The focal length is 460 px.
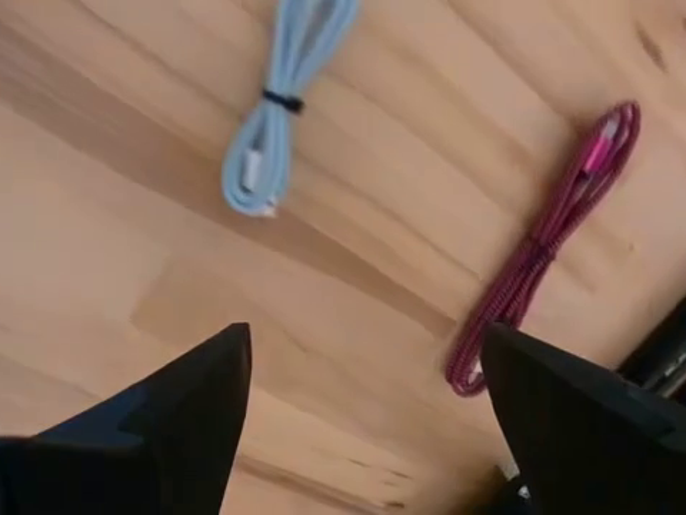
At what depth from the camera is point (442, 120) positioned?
22.6cm

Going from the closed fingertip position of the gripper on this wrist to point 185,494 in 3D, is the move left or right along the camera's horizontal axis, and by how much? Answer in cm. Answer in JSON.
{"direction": "left", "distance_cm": 3.1}

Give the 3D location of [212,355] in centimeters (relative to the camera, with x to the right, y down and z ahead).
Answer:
(-2.4, 1.8, 8.4)

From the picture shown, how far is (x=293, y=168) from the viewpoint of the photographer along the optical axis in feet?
0.717

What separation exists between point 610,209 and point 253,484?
0.867 feet

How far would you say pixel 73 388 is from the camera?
0.234 meters

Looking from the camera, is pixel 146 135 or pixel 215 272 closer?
pixel 146 135

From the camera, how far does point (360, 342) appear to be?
10.19 inches

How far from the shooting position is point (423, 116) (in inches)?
8.78

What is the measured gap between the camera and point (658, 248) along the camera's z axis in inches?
11.01

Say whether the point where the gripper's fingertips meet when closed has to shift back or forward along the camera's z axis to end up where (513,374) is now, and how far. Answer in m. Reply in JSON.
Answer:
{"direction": "back", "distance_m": 0.018}

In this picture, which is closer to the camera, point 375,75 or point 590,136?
point 375,75

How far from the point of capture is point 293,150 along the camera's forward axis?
0.216m

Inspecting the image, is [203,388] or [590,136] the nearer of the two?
[203,388]

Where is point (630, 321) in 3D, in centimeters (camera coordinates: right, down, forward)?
(18.1, 4.0, 29.4)

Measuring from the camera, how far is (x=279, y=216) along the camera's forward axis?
0.739ft

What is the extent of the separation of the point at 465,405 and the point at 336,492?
9.9 centimetres

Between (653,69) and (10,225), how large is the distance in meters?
0.321

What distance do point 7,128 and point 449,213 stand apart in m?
0.206

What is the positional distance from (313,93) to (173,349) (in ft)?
0.480

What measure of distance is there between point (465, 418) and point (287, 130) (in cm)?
20.9

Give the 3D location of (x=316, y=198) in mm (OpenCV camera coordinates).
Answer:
(-13, -29, 226)

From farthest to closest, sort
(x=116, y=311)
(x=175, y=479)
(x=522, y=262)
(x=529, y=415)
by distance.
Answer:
1. (x=522, y=262)
2. (x=116, y=311)
3. (x=529, y=415)
4. (x=175, y=479)

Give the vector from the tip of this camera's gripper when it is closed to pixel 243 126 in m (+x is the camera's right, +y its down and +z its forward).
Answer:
(-0.051, -0.077, 0.094)

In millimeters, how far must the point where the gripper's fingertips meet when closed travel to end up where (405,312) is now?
152

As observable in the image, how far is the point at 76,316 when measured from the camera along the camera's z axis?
221 millimetres

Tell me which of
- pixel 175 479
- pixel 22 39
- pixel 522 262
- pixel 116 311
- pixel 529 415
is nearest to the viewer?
pixel 175 479
